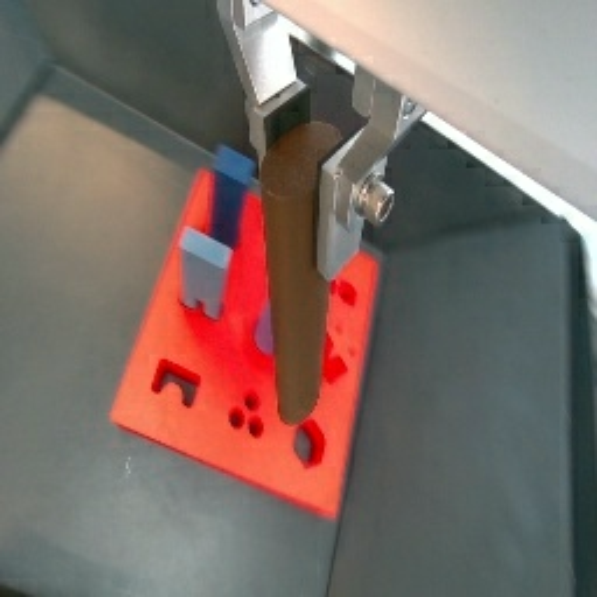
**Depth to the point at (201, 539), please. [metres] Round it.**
0.37

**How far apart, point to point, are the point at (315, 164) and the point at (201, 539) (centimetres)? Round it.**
34

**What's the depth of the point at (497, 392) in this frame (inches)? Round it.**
15

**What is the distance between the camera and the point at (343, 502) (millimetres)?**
415

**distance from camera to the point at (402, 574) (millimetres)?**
350

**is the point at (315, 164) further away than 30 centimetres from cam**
No.

